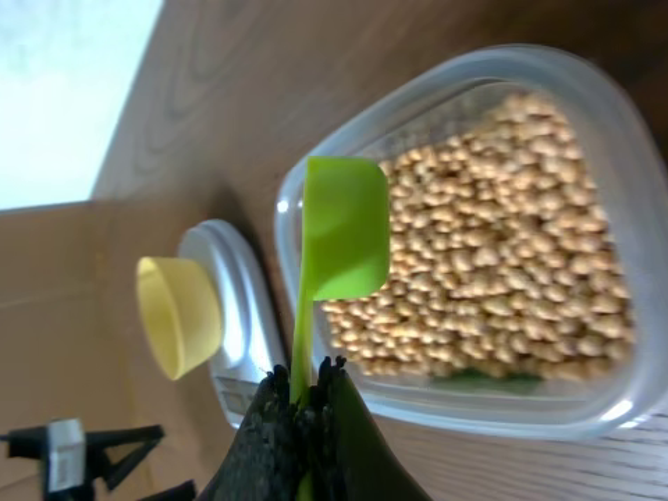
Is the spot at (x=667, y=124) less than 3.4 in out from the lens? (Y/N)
N
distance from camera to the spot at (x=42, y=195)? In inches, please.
37.9 in or so.
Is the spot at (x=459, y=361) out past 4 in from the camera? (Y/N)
Y
